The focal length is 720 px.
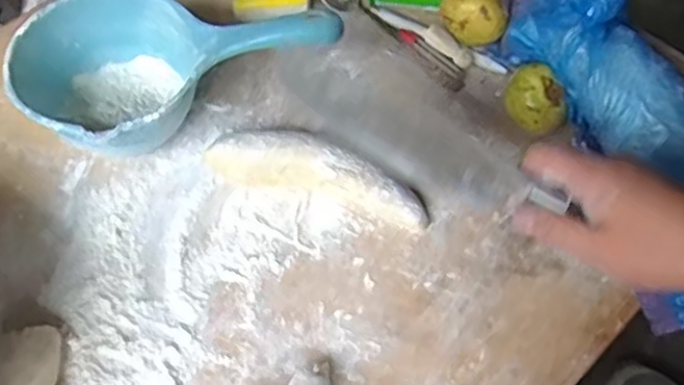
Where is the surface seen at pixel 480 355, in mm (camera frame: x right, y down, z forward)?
(101, 119, 520)

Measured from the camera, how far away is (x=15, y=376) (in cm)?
48.8

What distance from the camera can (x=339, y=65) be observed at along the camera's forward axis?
66.2cm

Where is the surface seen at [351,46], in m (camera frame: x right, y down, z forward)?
(0.009, -0.136, 0.671)

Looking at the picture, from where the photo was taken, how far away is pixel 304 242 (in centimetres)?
57.2

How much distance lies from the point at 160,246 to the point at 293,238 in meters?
0.11

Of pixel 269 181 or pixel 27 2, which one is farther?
pixel 27 2

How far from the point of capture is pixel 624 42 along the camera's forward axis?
57.1 centimetres

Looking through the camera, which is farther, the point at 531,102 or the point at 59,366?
the point at 531,102

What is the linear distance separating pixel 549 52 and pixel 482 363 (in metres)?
0.26

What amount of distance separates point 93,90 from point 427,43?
0.30 meters

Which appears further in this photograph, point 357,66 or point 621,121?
point 357,66

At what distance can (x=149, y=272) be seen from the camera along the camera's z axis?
1.839 ft

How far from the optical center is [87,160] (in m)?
0.62

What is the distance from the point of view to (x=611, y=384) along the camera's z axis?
0.78m

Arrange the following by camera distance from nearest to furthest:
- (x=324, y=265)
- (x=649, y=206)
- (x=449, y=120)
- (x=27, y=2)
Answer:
1. (x=649, y=206)
2. (x=324, y=265)
3. (x=449, y=120)
4. (x=27, y=2)

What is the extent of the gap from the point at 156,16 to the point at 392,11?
22.0 centimetres

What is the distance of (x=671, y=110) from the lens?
0.55 metres

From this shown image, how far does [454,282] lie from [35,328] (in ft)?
1.02

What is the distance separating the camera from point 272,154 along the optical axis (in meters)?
0.58

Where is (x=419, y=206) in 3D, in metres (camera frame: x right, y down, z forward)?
(0.061, 0.011, 0.565)

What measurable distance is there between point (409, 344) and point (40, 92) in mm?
355

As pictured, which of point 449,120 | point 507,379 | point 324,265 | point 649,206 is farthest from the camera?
point 449,120
